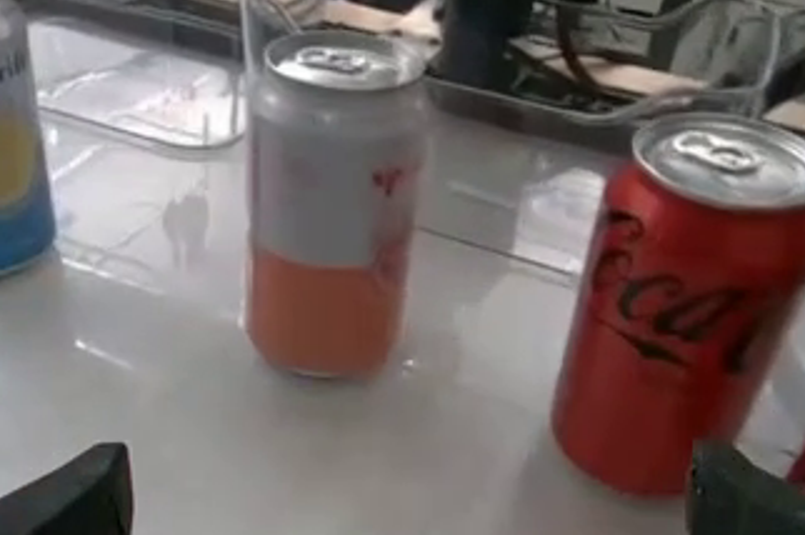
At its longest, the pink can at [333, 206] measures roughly 0.133 meters.
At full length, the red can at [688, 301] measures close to 0.129 meters.
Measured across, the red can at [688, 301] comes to 0.062 meters.
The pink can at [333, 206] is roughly 0.062 meters across.
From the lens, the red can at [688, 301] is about 0.234 meters away.
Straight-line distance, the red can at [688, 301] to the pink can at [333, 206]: 0.120 meters.
